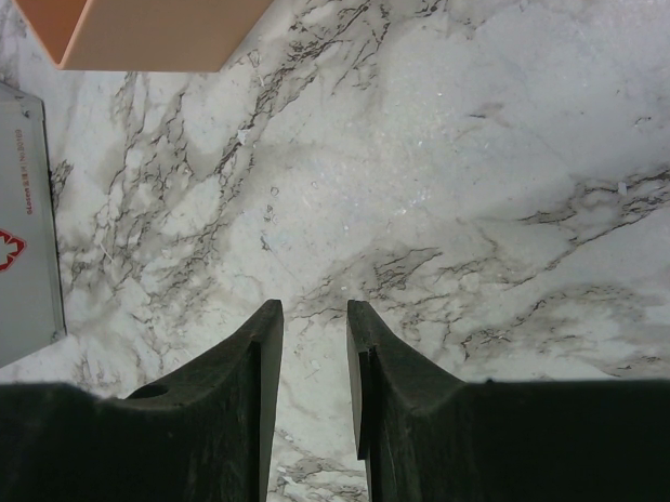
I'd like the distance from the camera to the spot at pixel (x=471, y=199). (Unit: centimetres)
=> 19.3 cm
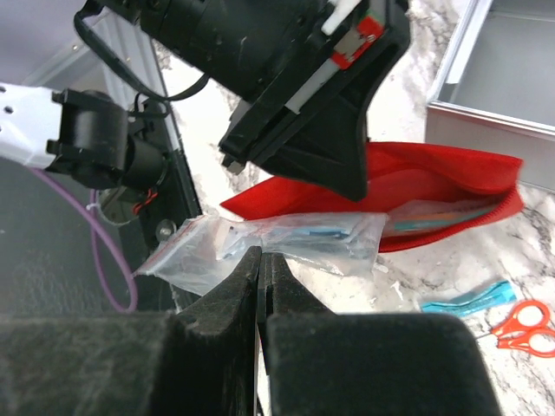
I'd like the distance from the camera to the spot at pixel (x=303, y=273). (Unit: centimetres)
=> 35.7 cm
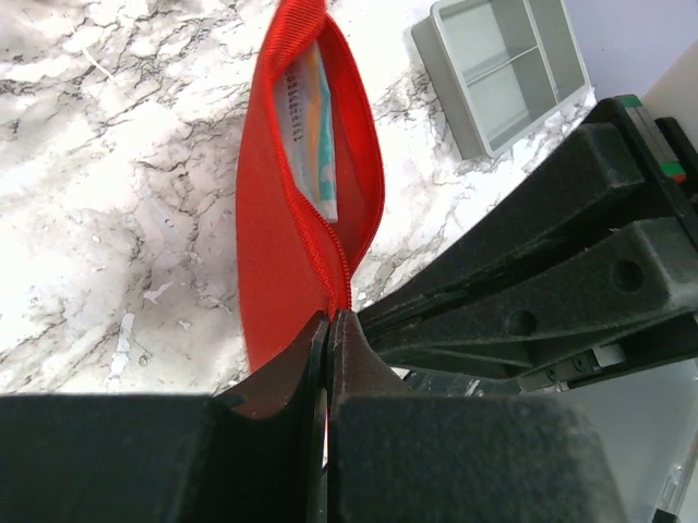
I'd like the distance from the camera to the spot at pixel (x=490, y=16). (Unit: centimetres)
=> 45.7 cm
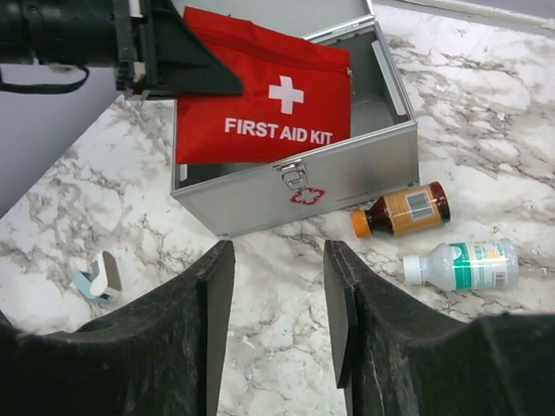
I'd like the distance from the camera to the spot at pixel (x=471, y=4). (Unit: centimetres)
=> 55.8 cm
